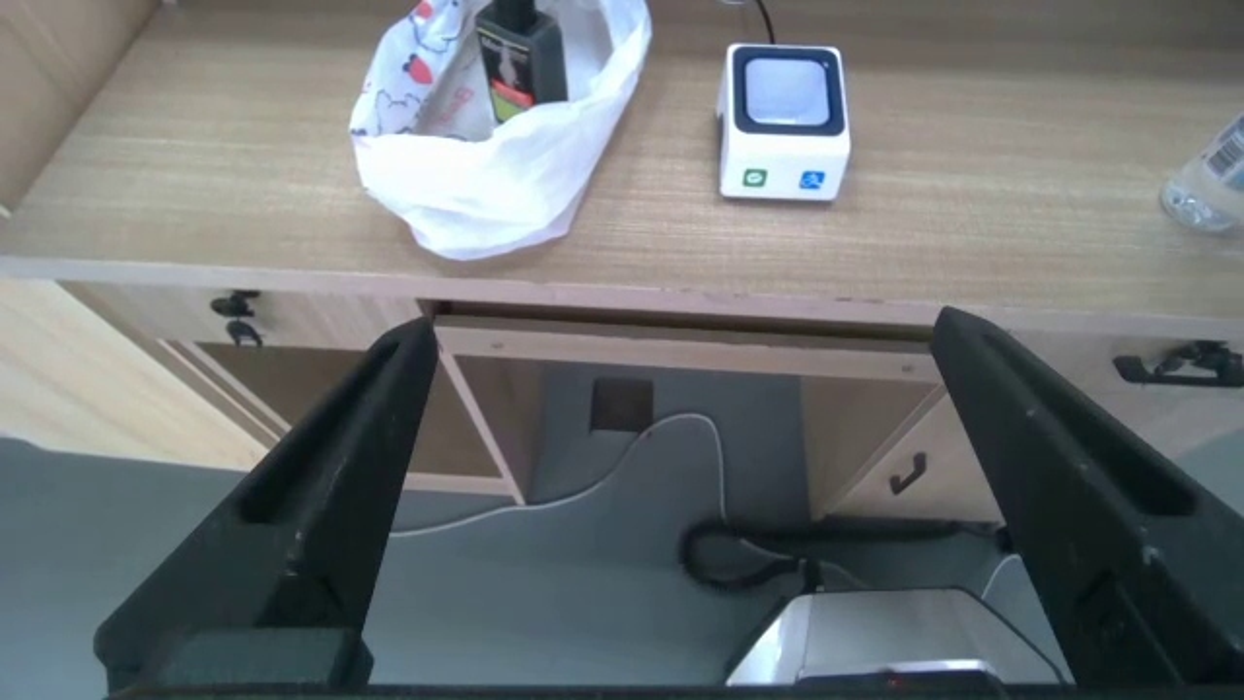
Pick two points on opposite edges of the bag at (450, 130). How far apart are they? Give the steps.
Real size ≈ 19.5 cm
Endpoints: (350, 130), (613, 130)
Size in pixels = 613 - 350 = 263 px
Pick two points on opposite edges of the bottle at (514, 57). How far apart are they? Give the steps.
Real size ≈ 6.5 cm
Endpoints: (485, 64), (563, 47)
Size in pixels = √((563 - 485)² + (64 - 47)²) = 80 px
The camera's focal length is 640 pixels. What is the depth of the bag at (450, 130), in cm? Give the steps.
Distance from the camera = focal length · real size / size in pixels = 640 · 19.5 / 263 = 47.5 cm
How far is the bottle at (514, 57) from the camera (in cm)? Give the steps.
Distance from the camera = focal length · real size / size in pixels = 640 · 6.5 / 80 = 52.0 cm
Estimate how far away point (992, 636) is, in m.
0.820
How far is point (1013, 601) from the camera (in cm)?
107.7
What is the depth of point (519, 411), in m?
1.002
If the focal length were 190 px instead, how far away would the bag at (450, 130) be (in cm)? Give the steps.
Distance from the camera = focal length · real size / size in pixels = 190 · 19.5 / 263 = 14.1 cm
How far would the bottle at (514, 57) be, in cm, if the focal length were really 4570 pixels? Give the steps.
Distance from the camera = focal length · real size / size in pixels = 4570 · 6.5 / 80 = 371.3 cm
